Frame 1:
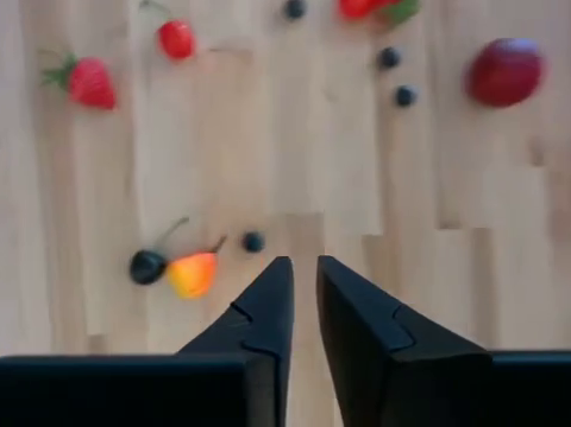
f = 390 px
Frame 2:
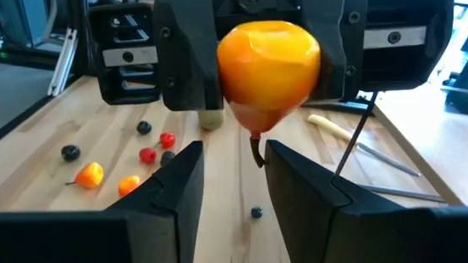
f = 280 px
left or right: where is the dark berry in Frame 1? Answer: Left.
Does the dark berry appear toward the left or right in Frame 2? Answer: Left.
